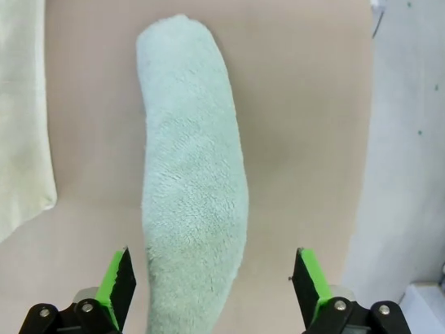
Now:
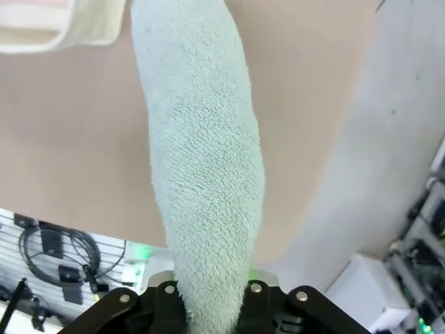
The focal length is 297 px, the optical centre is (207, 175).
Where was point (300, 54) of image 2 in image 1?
[280, 175]
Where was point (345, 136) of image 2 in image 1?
[375, 172]
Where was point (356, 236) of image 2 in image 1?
[407, 269]
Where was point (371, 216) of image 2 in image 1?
[418, 245]
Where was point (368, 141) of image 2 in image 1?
[401, 170]
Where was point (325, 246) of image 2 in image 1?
[376, 286]
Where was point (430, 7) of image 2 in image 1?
[431, 4]
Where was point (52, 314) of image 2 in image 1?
out of view
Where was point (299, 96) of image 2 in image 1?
[290, 226]
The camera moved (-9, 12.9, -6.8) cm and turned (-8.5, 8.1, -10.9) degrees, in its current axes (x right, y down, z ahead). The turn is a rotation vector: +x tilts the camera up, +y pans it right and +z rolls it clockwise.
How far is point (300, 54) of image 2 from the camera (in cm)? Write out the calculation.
Same point in image 1: (280, 175)
Lens distortion: too large to triangulate
Estimated depth ≈ 35.9 cm
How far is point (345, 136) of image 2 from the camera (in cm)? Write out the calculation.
Same point in image 1: (375, 172)
Lens distortion: too large to triangulate
Estimated depth ≈ 138.4 cm
